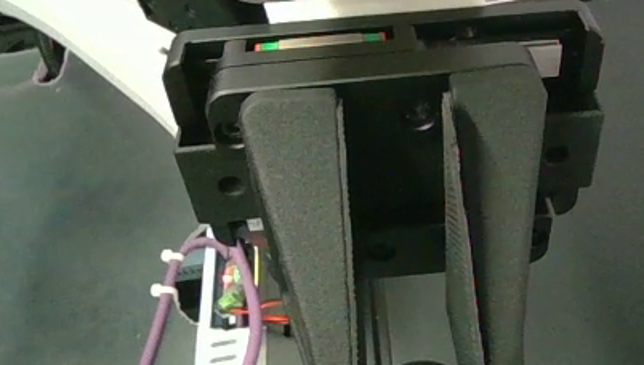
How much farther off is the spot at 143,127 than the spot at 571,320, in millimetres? 182 mm
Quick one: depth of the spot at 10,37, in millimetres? 745 mm
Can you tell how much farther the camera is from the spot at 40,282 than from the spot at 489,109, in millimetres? 407 mm
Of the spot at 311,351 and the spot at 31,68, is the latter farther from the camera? Yep
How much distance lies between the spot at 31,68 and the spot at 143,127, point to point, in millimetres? 163 mm
